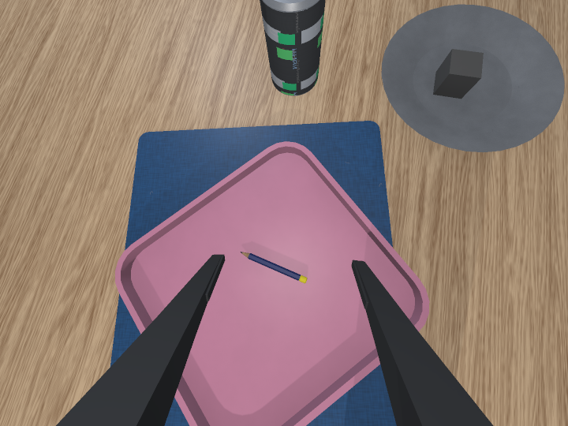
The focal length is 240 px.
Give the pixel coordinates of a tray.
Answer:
(259, 311)

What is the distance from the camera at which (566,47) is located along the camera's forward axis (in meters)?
0.326

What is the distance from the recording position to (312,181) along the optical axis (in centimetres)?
30.5

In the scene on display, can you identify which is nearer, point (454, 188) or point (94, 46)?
point (454, 188)

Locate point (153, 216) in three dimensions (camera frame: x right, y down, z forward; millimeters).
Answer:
(-170, 5, 313)

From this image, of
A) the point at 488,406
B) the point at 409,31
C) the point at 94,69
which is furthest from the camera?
the point at 94,69

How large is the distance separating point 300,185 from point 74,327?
32.6cm

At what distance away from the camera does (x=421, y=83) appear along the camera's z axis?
325mm

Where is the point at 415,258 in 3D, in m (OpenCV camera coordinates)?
(0.154, 0.053, 0.281)

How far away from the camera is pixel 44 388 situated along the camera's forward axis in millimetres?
278

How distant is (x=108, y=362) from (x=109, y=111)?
1.102 ft

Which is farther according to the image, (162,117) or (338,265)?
(162,117)

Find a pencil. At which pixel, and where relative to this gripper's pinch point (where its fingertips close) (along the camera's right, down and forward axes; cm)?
(275, 267), offset (-1.2, 3.5, 13.1)

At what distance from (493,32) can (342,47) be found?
0.656ft

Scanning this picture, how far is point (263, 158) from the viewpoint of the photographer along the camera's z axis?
0.986 ft

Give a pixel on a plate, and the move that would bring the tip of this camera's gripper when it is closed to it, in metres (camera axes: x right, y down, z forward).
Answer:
[502,92], offset (0.283, -0.186, 0.167)

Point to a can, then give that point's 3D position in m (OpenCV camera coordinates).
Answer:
(293, 42), at (0.010, -0.180, 0.254)

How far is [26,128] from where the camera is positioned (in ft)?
1.169

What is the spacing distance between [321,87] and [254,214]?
0.203m

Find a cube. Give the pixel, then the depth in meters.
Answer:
(458, 73), 0.284 meters

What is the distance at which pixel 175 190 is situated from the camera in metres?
0.318

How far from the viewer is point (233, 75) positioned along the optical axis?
1.155ft
